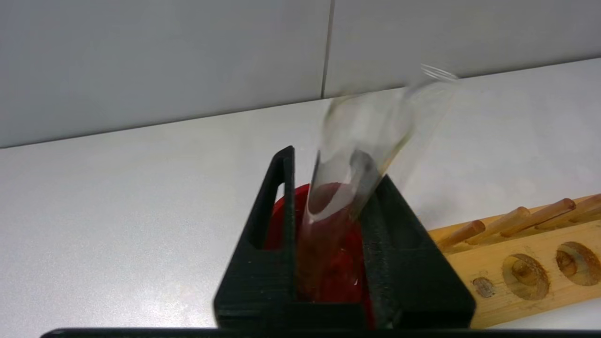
What is the distance between the camera and the point at (260,172)? I need it in centimeters. Round it. Leave out the unit.
28
If you stretched a string from the point at (174,14) straight to the point at (373,65), how long would it be? I need it in centimeters. Round it. Leave out the unit.
18
how about the point at (174,14), is it farther than 30 centimetres from the camera
No.
How much more depth does the point at (388,31) have than the point at (60,47)? I need it in centimeters. Round it. Leave out the unit.
5
distance camera the point at (152,186)
I need it in centimeters. Round it. Leave out the unit.
27
What's the distance to the point at (165,146) from the camera position? I need it in centimeters. Round it. Leave out the unit.
29
At what distance from the camera does the point at (373,65) appear? I need it in centimeters. Round it. Leave out the unit.
29
